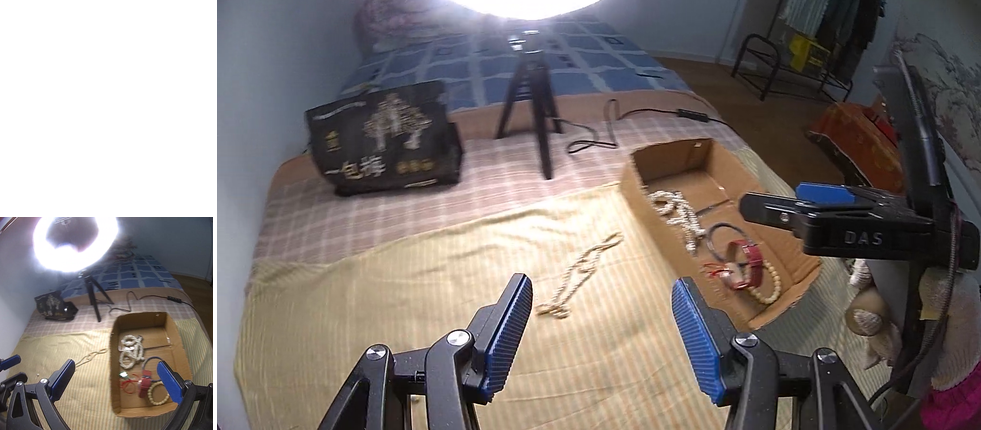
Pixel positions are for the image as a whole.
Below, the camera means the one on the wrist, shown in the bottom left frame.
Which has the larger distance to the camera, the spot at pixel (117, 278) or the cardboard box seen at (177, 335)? the spot at pixel (117, 278)
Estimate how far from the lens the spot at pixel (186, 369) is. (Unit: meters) ~0.155 m
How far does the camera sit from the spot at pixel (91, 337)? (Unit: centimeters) ~34.5 cm
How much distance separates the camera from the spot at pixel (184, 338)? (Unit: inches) ~9.8 in
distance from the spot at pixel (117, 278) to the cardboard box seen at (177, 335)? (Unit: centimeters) ~59.0 cm
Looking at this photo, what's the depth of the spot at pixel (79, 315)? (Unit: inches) ~17.9 in
